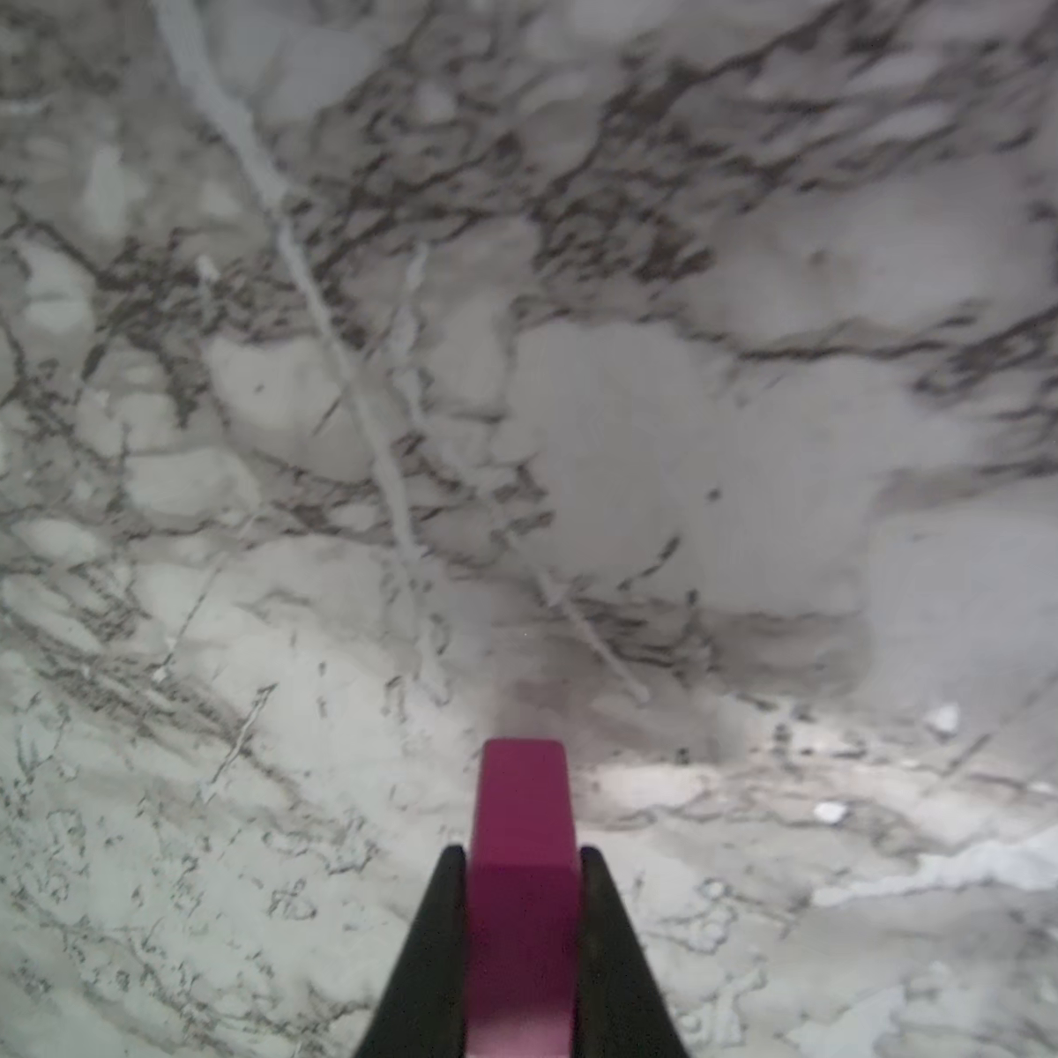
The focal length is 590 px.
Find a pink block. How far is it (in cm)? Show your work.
Position in the image: (523, 857)
Edges: (467, 898), (580, 899)
Size in pixels = √((580 - 467)² + (899 - 898)²) = 113 px
Actual size ≈ 1.5 cm
Depth = focal length × actual size / size in pixels = 590 × 1.5 / 113 = 7.8 cm
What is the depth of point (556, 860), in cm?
7.9
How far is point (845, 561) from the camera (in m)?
0.09
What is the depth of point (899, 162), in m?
0.07
